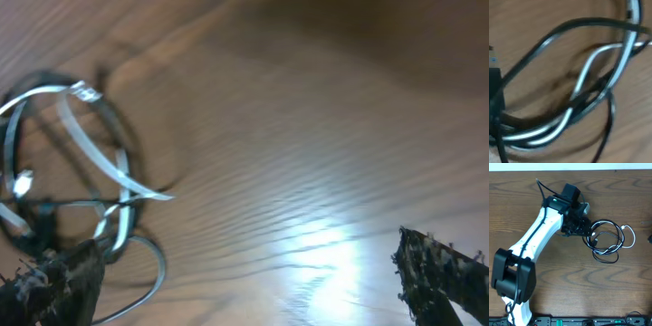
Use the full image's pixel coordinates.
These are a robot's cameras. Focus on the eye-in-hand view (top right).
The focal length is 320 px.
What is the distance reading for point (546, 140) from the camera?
0.785ft

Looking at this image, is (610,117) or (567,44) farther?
(610,117)

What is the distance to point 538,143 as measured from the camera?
23.5 centimetres

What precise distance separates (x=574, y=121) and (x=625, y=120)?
2.59 inches

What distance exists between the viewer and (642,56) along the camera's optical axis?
0.980 ft

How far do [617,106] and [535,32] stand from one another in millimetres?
109

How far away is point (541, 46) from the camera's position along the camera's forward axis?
22.9 centimetres

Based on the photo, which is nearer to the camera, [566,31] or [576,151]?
[566,31]

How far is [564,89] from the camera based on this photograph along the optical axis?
0.251 m

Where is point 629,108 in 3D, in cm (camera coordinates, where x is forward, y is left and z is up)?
(30.1, -5.1, -2.5)

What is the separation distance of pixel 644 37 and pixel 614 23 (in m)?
0.048

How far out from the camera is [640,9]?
0.280m

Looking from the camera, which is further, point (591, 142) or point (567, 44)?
point (591, 142)

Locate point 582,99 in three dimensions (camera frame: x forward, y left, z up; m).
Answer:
(0.259, -0.009, -0.015)

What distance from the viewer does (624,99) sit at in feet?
0.969

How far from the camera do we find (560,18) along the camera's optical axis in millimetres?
237

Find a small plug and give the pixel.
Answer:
[489, 60]

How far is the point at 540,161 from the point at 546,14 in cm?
11.4
